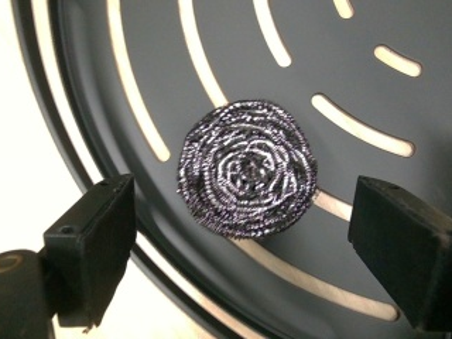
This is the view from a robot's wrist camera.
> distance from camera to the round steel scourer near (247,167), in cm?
12.1 cm
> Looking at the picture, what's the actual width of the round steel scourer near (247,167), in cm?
5.6 cm
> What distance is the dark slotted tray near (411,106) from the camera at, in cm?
15.4 cm
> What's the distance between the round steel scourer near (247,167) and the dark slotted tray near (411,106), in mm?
98 mm
